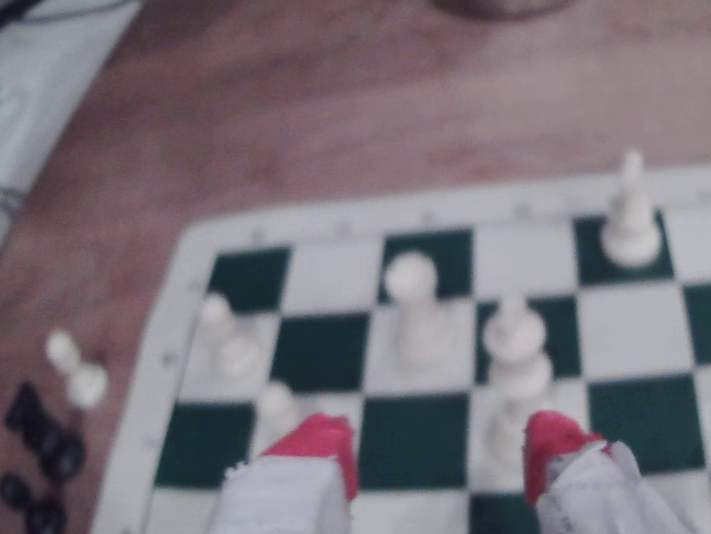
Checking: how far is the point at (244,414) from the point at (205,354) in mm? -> 37
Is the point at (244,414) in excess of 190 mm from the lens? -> yes
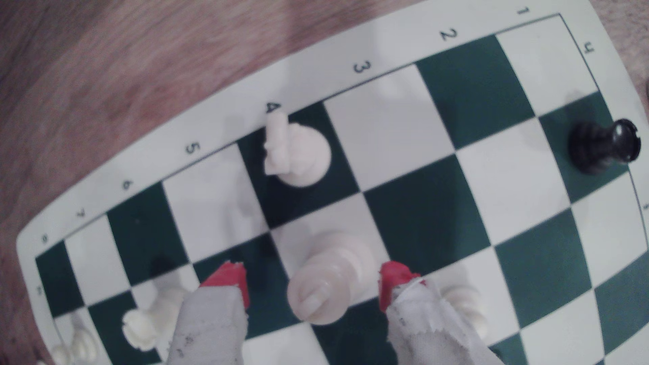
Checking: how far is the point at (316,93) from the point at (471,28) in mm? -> 69
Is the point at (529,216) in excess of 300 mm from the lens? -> no
